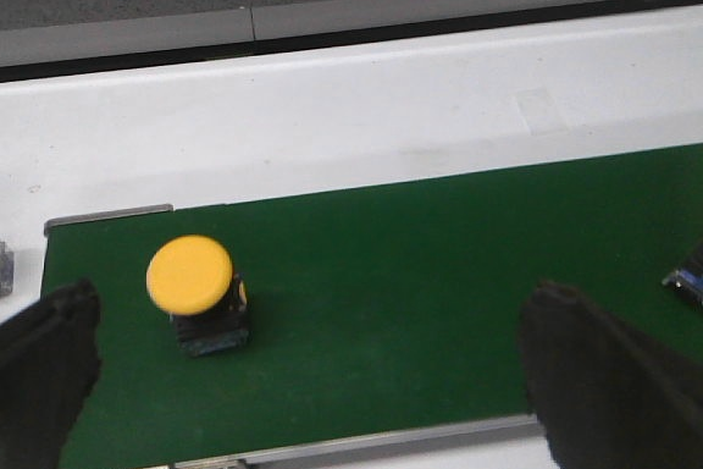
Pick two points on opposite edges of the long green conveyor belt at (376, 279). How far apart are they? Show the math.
Physical span ≈ 14.0 cm
Edge pixels: (364, 188), (396, 429)
Apparent span = √((396 - 364)² + (429 - 188)²) = 243 px
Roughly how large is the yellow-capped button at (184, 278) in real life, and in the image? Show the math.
Physical span ≈ 4.0 cm
Edge pixels: (158, 305), (219, 244)
Apparent span = √((219 - 158)² + (305 - 244)²) = 86 px
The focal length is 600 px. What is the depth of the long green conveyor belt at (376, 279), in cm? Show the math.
Distance from the camera = focal length · physical span / apparent span = 600 · 14.0 / 243 = 34.6 cm
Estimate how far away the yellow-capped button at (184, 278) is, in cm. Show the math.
Distance from the camera = focal length · physical span / apparent span = 600 · 4.0 / 86 = 27.9 cm
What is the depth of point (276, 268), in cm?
34.7
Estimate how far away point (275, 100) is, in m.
0.503
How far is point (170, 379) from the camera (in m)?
0.313
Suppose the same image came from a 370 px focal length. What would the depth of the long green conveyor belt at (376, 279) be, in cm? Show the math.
Distance from the camera = focal length · physical span / apparent span = 370 · 14.0 / 243 = 21.3 cm
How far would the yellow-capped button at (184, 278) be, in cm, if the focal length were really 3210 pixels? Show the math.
Distance from the camera = focal length · physical span / apparent span = 3210 · 4.0 / 86 = 149.3 cm
